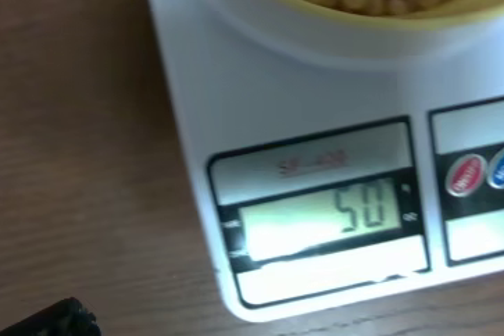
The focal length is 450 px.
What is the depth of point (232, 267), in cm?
15.4
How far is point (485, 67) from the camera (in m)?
0.148
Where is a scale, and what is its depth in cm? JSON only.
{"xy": [399, 179], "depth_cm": 15.3}
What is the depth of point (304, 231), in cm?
15.4
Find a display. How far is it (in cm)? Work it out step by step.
Pixel: (310, 220)
Endpoints: (245, 235), (397, 202)
Size in the image = √((397 - 245)² + (235 - 202)²) = 156 px
Real size ≈ 5.3 cm
Depth = focal length · real size / size in the image = 450 · 5.3 / 156 = 15.3 cm
